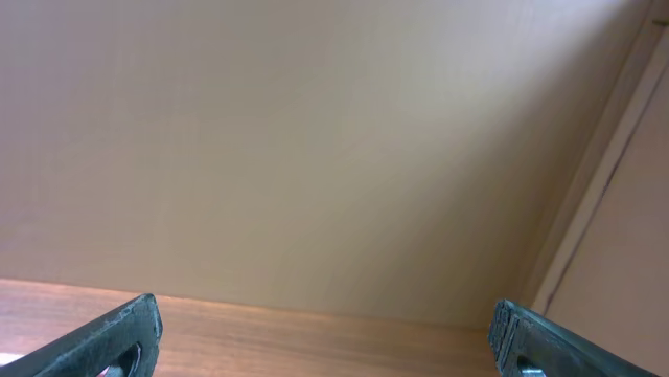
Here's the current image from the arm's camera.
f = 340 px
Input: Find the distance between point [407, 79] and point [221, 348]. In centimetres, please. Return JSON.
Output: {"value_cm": 53.2}
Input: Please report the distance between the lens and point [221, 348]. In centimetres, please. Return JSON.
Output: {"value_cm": 55.4}
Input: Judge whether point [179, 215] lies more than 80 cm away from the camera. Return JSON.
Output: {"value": false}
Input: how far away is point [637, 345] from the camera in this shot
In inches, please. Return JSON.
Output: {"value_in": 19.8}
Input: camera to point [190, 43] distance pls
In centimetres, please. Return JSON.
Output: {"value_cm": 50.7}
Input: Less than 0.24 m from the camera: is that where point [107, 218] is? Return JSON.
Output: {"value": false}
